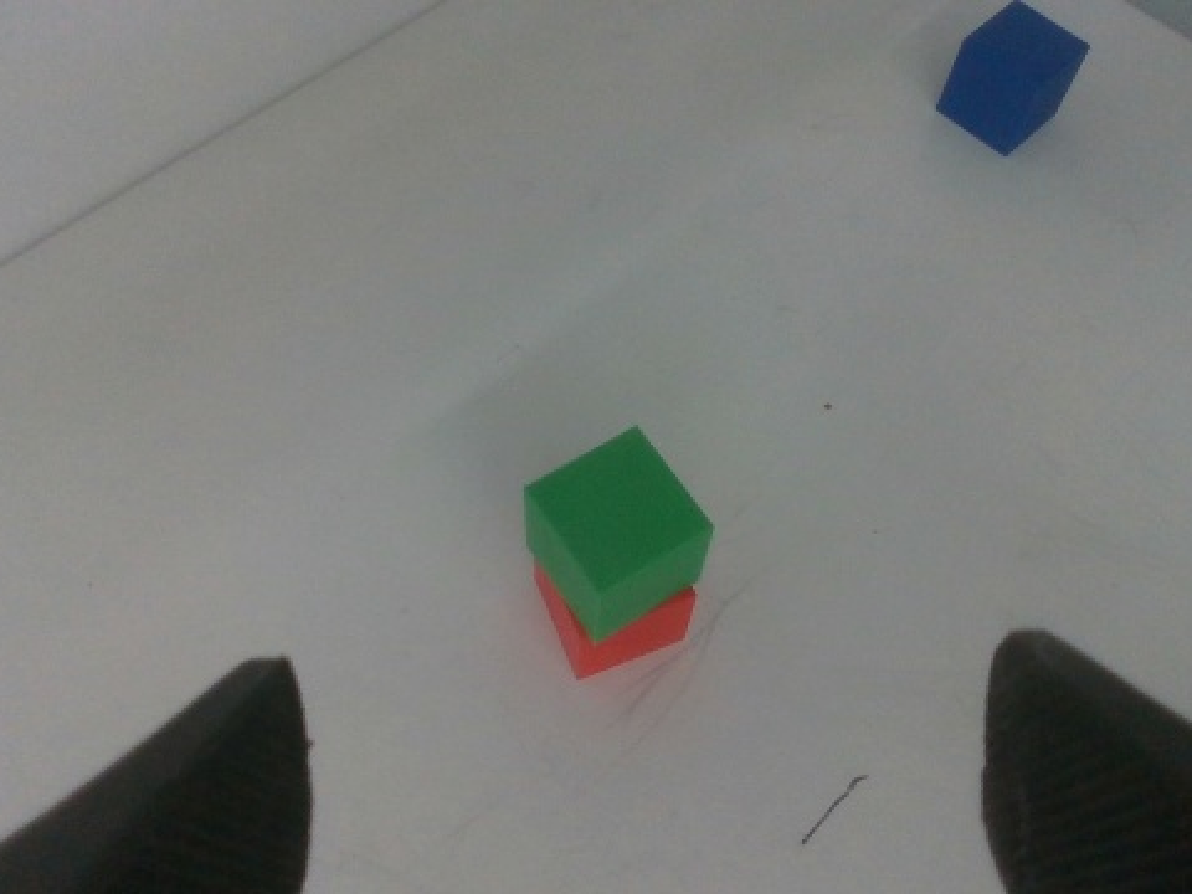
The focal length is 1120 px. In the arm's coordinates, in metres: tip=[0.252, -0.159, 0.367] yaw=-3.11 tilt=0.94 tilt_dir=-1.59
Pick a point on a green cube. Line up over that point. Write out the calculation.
Green cube: at (614, 520)
Going straight down, the gripper lands: below the image
Offset right in the image: about 0.009 m
Offset up in the image: about 0.161 m
Image right, in the arm's axes = (cos(yaw), sin(yaw)) = (cos(-3.11), sin(-3.11)) = (-1.000, -0.032)
Image up, in the arm's axes = (-sin(yaw), cos(yaw)) = (0.032, -1.000)
Move = offset right * image right + offset up * image up = 0.009 * (-1.000, -0.032) + 0.161 * (0.032, -1.000) = (-0.004, -0.161) m
Goal = tip + move = (0.252, -0.159) + (-0.004, -0.161) = (0.248, -0.320) m
Length of the move = sqrt((-0.004)^2 + (-0.161)^2) = 0.161 m
Already lined up (within 0.02 m)? 0.161 >= 0.02, so no
